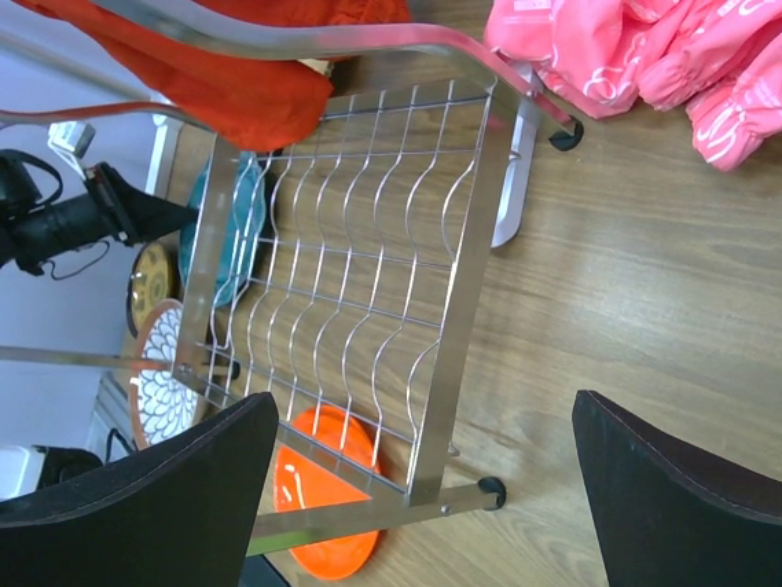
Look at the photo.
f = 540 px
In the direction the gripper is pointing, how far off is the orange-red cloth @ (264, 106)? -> 31.3 cm
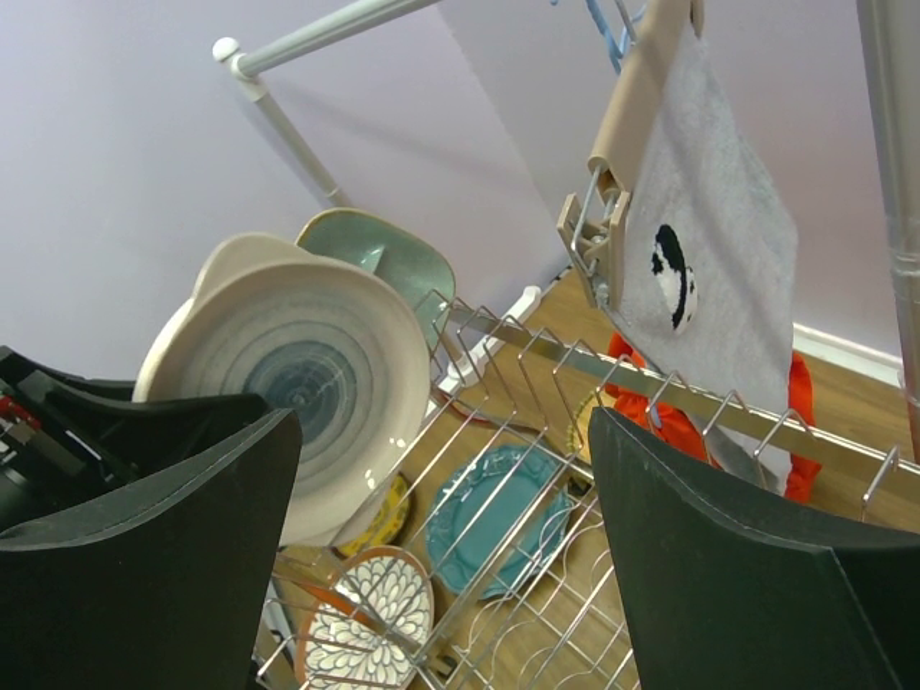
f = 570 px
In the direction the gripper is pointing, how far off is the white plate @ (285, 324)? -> 13.6 cm
